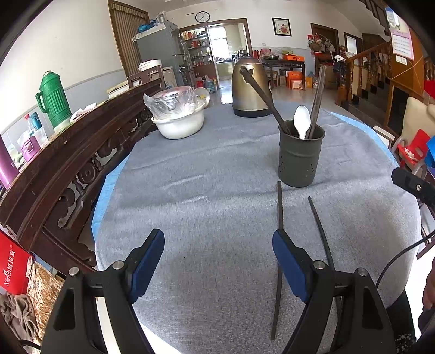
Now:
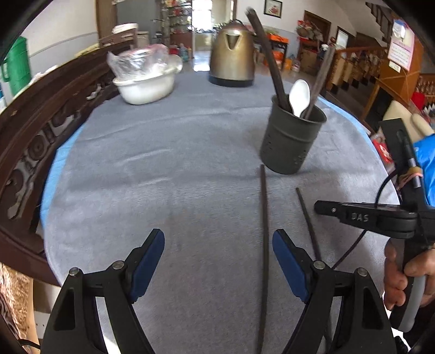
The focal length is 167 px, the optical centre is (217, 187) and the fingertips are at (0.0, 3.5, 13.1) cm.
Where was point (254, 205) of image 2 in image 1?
[272, 213]
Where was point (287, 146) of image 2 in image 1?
[296, 163]
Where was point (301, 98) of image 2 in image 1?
[304, 121]
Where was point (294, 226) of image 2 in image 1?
[307, 229]
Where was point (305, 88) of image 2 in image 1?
[305, 111]
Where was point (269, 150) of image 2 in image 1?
[283, 169]
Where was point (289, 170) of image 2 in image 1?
[302, 183]
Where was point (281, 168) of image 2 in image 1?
[295, 183]
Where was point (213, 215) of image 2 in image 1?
[240, 222]
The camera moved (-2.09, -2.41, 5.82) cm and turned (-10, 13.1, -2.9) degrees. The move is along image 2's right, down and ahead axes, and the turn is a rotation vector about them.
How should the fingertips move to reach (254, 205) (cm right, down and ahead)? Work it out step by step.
Match in image 1: (272, 213)
Lens distortion: too large to triangulate
Depth by eye ≈ 20.9 cm
Right of the camera = (x - centre x) × depth / focal length = (254 - 217) × 20.9 / 167 = 4.6 cm
Down from the camera = (y - centre y) × depth / focal length = (205 - 187) × 20.9 / 167 = 2.3 cm
From the fingertips = (right, down, depth) - fingertips = (4.6, 2.3, 20.9) - (0.0, 3.5, 13.1) = (4.6, -1.2, 7.8) cm
Between the fingers? no
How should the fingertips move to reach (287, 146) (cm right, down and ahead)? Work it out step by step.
Match in image 1: (296, 163)
Lens distortion: too large to triangulate
Depth by eye ≈ 20.3 cm
Right of the camera ≈ 9.3 cm
Down from the camera ≈ -5.3 cm
From the fingertips = (right, down, depth) - fingertips = (9.3, -5.3, 20.3) - (0.0, 3.5, 13.1) = (9.3, -8.8, 7.2) cm
Between the fingers? no
